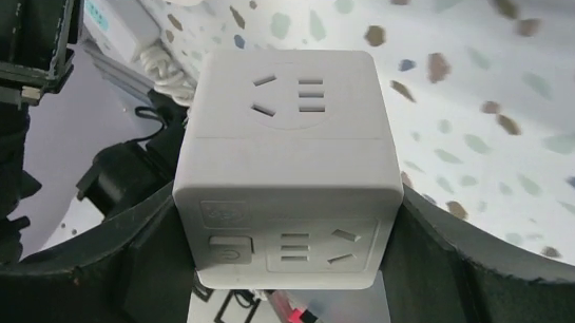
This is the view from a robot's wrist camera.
Could you tell me the width of the white socket block at (288, 193)?
a: 56 millimeters
b: 112 millimeters
c: 28 millimeters
d: 14 millimeters
a: 56 millimeters
Depth estimate for the white socket block at (288, 193), please.
a: 102 millimeters
b: 48 millimeters
a: 102 millimeters
